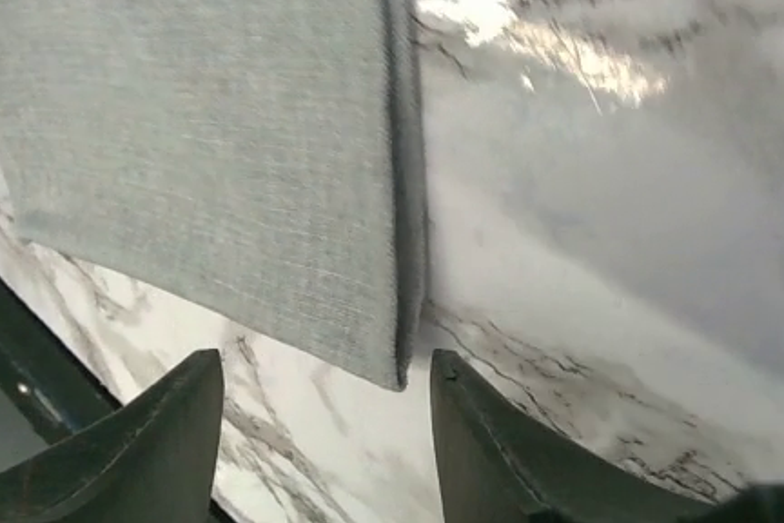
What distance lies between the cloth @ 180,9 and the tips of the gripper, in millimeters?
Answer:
141
